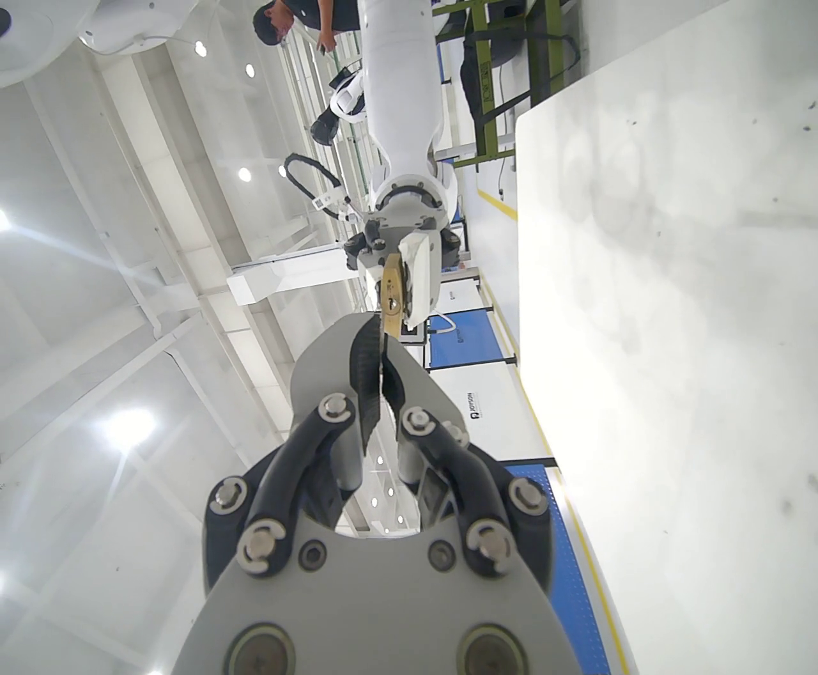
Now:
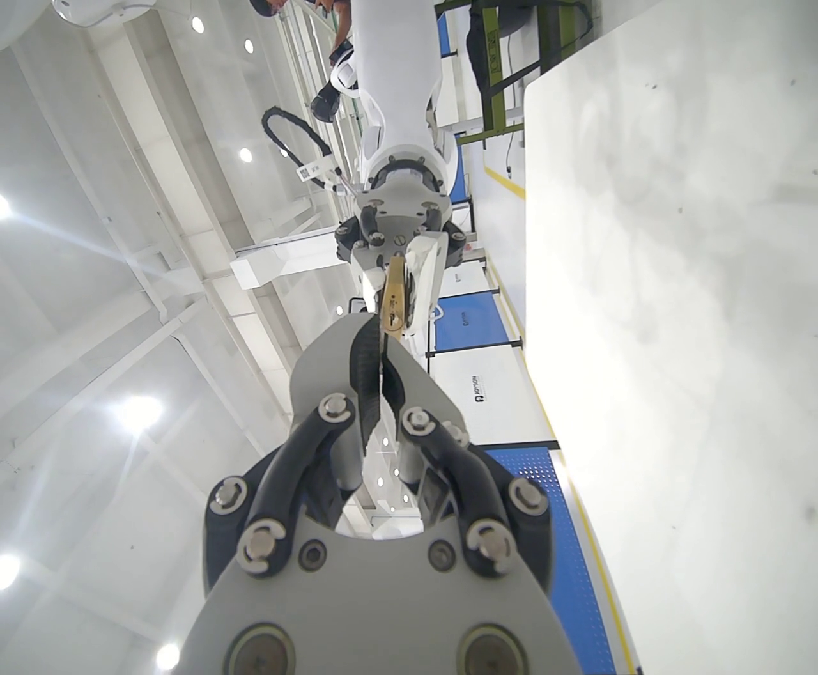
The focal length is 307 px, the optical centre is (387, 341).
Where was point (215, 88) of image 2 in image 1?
[216, 110]
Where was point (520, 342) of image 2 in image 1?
[514, 359]
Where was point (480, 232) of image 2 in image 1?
[474, 251]
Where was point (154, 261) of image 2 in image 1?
[151, 276]
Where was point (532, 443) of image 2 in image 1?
[528, 460]
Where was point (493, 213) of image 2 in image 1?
[486, 233]
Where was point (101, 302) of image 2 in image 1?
[95, 316]
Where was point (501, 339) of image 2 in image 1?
[495, 355]
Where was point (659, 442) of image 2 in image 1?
[647, 447]
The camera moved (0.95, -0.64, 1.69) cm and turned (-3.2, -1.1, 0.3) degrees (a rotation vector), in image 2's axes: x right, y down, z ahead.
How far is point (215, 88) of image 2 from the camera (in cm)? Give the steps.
In image 1: (216, 110)
Lens distortion: too large to triangulate
Estimated depth ≈ 339.6 cm
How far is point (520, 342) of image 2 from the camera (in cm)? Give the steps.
In image 1: (514, 359)
Lens distortion: small
Without the rotation = (514, 359) rotated by (3.2, 1.1, -0.3) degrees = (521, 341)
Shift in x = 521 − 520 = 1 px, too small to triangulate
Estimated depth ≈ 345.1 cm
